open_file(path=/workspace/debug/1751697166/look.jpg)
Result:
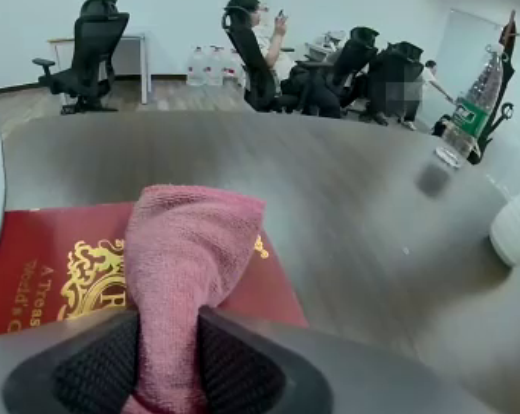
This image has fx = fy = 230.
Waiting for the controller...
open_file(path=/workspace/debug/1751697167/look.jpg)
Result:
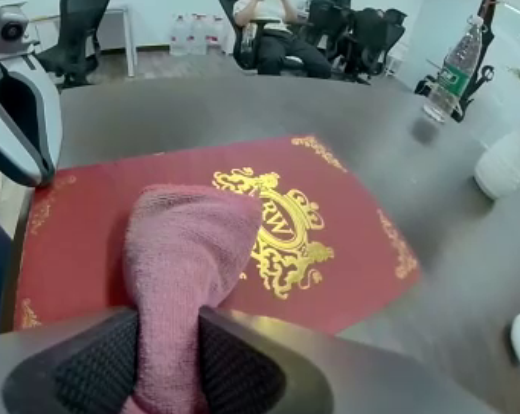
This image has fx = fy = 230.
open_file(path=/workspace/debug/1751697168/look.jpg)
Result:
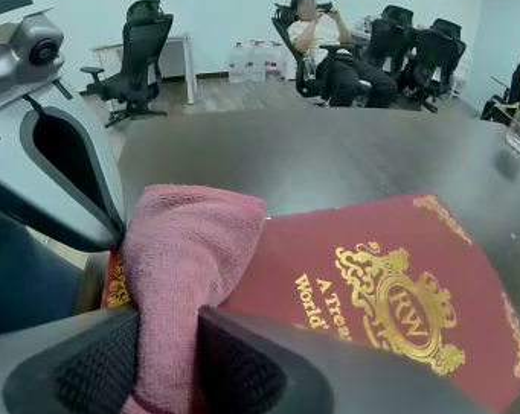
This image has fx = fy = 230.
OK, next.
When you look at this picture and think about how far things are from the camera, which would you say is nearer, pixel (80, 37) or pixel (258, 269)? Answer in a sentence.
In this photo, of pixel (80, 37) and pixel (258, 269), the one closer to the camera is pixel (258, 269).

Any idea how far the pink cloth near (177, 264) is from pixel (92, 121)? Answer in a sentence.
The 3D distance between the pink cloth near (177, 264) and pixel (92, 121) comes to 10.8 centimetres.

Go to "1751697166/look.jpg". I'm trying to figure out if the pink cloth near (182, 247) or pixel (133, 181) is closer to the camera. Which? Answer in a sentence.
Of the pink cloth near (182, 247) and pixel (133, 181), the camera is closer to the pink cloth near (182, 247).

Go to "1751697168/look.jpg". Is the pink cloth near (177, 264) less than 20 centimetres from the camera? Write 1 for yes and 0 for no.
1

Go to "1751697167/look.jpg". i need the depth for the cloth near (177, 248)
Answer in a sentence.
Along the camera's viewing axis, the cloth near (177, 248) is 10.2 centimetres out.

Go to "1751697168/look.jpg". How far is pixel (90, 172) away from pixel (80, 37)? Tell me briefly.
The estimated distance from pixel (80, 37) to pixel (90, 172) is 340.5 centimetres.

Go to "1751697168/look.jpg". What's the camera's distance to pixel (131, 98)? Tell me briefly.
Pixel (131, 98) is at a depth of 147.4 centimetres.

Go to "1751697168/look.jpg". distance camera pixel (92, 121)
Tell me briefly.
The depth of pixel (92, 121) is 11.3 centimetres.

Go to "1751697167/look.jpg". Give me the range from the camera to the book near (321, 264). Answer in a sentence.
The distance between the camera and the book near (321, 264) comes out to 15.5 centimetres.

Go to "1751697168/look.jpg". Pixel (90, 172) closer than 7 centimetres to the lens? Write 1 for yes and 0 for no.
0

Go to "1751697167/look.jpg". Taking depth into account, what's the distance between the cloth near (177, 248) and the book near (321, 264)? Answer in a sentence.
Taking depth into account, the cloth near (177, 248) and the book near (321, 264) are 9.5 centimetres apart.

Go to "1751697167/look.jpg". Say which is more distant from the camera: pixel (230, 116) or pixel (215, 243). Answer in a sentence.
Of the two, pixel (230, 116) and pixel (215, 243), the farther is pixel (230, 116).

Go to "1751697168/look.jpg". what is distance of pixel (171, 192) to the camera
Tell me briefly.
The image puts pixel (171, 192) at a depth of 11.5 centimetres.

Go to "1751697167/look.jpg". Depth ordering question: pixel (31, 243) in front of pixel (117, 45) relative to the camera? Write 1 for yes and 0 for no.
1

